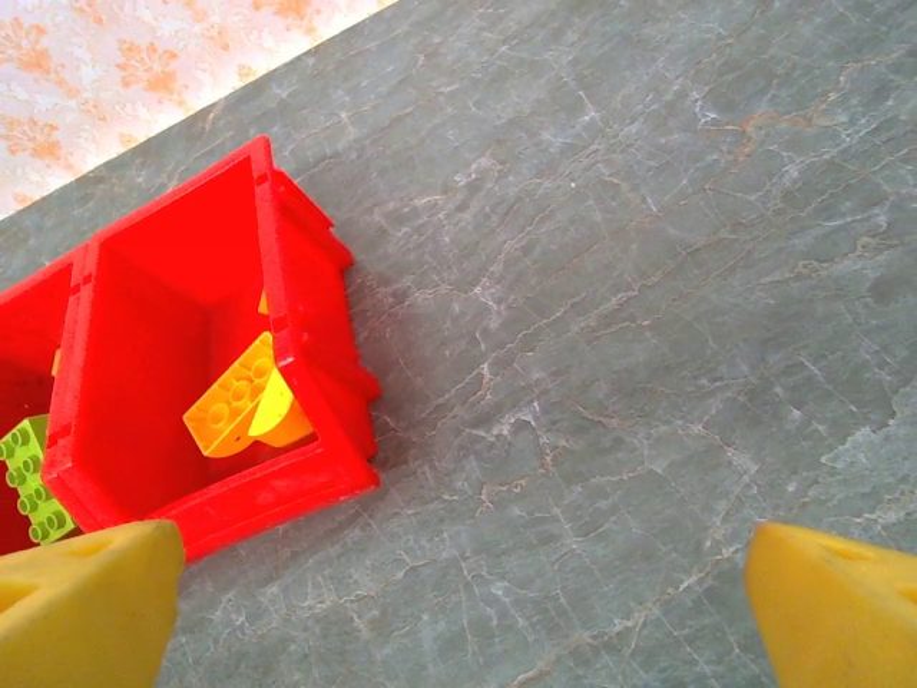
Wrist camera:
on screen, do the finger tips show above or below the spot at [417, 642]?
above
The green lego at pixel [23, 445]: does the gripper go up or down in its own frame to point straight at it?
down
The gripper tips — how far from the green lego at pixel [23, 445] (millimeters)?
295 mm
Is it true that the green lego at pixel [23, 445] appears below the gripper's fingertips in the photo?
no
